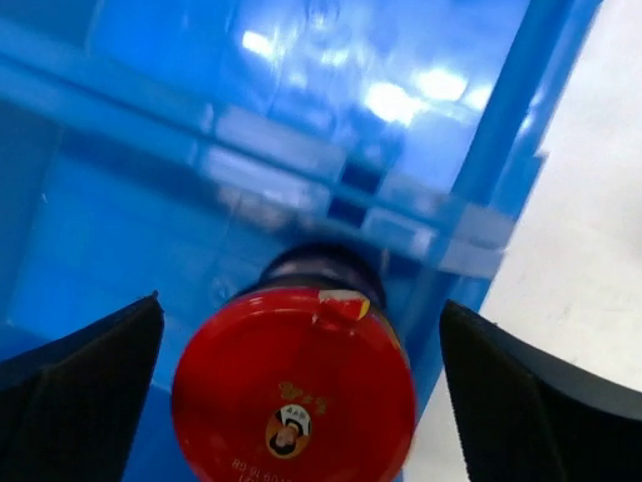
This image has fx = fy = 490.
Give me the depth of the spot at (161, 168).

261 mm

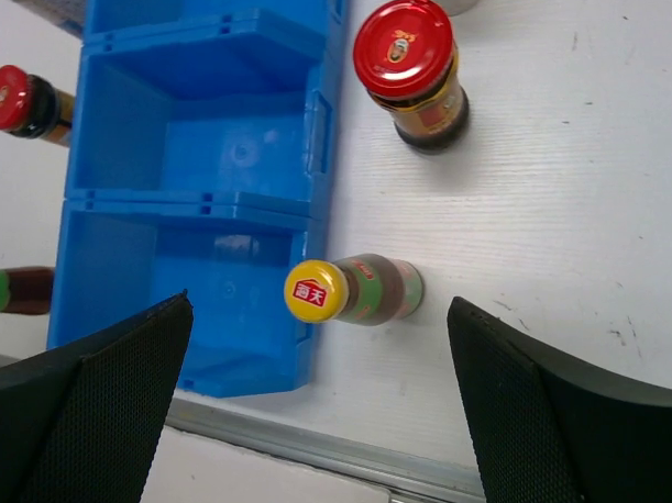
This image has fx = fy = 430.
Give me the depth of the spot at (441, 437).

374 mm

